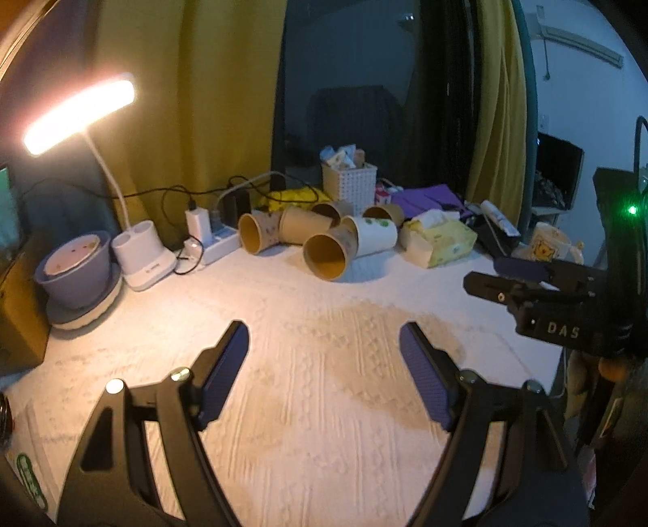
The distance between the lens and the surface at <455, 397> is 6.4 cm.
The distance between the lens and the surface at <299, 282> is 36.5 cm.
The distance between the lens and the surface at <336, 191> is 51.5 cm.
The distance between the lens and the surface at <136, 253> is 33.8 cm.
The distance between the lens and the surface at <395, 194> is 56.7 cm.
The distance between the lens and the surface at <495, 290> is 13.9 cm.
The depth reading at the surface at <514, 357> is 23.0 cm.
